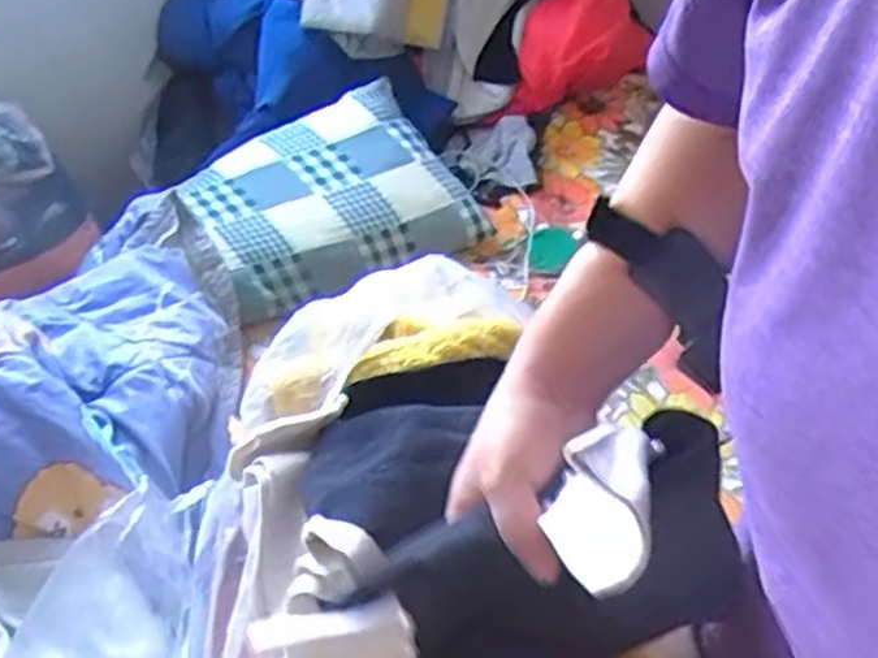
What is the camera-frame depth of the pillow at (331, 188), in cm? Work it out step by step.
Edge pixels: (239, 323), (480, 208)
Real size across the view ≈ 38.4 cm
Size in the image = √((480 − 239)² + (323 − 208)²) = 267 px
Focal length ≈ 870 px
Distance from the camera = focal length × real size ÷ size in the image = 870 × 38.4 ÷ 267 = 125.1 cm
